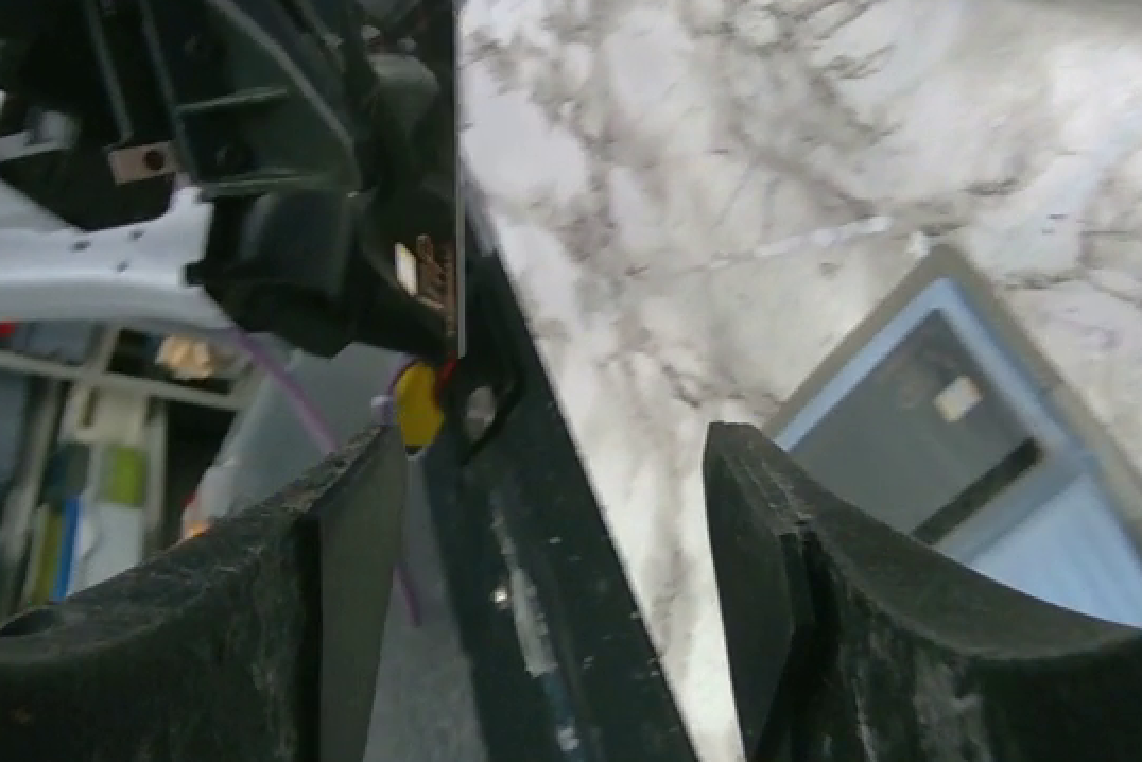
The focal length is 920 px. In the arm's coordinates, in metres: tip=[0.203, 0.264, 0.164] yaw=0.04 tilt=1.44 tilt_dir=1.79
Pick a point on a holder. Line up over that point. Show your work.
Holder: pixel (1051, 518)
Spot straight below the gripper: (1031, 548)
Offset right in the picture ≈ 0.006 m
Offset up in the picture ≈ 0.006 m
Picture right, in the arm's axes = (cos(yaw), sin(yaw)) = (cos(0.04), sin(0.04)) = (0.999, 0.040)
Picture up, in the arm's axes = (-sin(yaw), cos(yaw)) = (-0.040, 0.999)
Move = offset right * picture right + offset up * picture up = 0.006 * (0.999, 0.040) + 0.006 * (-0.040, 0.999) = (0.006, 0.006) m
Target = tip + move = (0.203, 0.264) + (0.006, 0.006) = (0.209, 0.270) m
Distance to move = sqrt(0.006^2 + 0.006^2) = 0.008 m
Lined up to begin with (within 0.02 m)? 0.008 < 0.02, so yes
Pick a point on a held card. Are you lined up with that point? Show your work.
Held card: pixel (419, 126)
Spot straight below the gripper: (1031, 548)
Offset right in the picture ≈ -0.048 m
Offset up in the picture ≈ 0.091 m
Picture right, in the arm's axes = (cos(yaw), sin(yaw)) = (cos(0.04), sin(0.04)) = (0.999, 0.040)
Picture up, in the arm's axes = (-sin(yaw), cos(yaw)) = (-0.040, 0.999)
Move = offset right * picture right + offset up * picture up = -0.048 * (0.999, 0.040) + 0.091 * (-0.040, 0.999) = (-0.052, 0.089) m
Target = tip + move = (0.203, 0.264) + (-0.052, 0.089) = (0.151, 0.353) m
Distance to move = sqrt((-0.052)^2 + 0.089^2) = 0.103 m
Lined up (within 0.02 m)? 0.103 >= 0.02, so no
